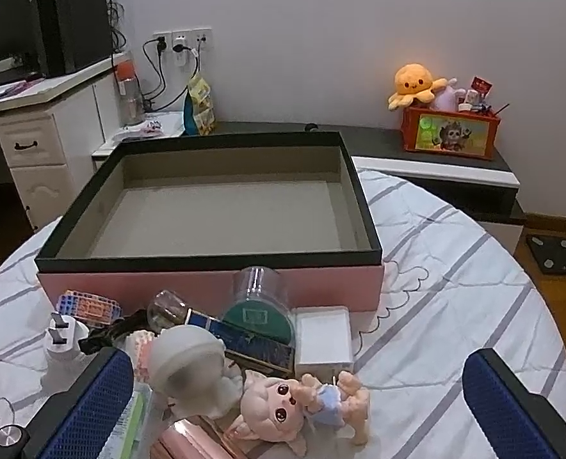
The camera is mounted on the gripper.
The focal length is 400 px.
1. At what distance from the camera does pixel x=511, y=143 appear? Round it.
Approximately 140cm.
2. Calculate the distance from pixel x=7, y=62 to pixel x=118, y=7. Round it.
Approximately 66cm.
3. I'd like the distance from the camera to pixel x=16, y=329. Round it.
Approximately 29cm.
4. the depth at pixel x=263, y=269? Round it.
Approximately 25cm.
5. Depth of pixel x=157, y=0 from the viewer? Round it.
Approximately 130cm.
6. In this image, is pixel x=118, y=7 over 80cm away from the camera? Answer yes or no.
Yes.
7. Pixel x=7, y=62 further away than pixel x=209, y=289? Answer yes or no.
Yes.
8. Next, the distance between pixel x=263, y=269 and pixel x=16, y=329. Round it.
Approximately 24cm.
